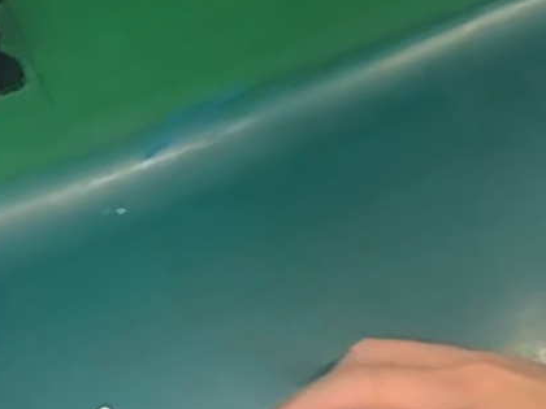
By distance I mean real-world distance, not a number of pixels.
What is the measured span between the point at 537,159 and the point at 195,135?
0.545 feet

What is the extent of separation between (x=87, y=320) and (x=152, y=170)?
0.242ft

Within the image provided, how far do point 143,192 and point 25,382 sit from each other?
0.319ft

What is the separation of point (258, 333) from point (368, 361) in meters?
0.066

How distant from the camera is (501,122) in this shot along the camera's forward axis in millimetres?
458

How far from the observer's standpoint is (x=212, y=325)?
0.403 metres

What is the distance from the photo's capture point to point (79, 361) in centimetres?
38.0

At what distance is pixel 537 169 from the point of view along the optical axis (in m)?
0.457

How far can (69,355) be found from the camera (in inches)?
14.92

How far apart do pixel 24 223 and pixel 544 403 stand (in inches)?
8.49

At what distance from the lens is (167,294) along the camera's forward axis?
396mm

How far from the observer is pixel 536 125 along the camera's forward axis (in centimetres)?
45.8

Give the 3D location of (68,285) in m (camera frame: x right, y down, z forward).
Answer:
(-0.088, 0.035, 0.384)

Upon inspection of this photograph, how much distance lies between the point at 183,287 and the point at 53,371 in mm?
68

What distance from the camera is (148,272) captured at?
0.396m

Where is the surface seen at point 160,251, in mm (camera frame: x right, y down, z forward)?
(-50, 21, 402)

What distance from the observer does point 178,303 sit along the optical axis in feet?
1.310

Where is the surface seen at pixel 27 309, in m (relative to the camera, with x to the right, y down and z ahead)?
(-0.104, 0.045, 0.378)
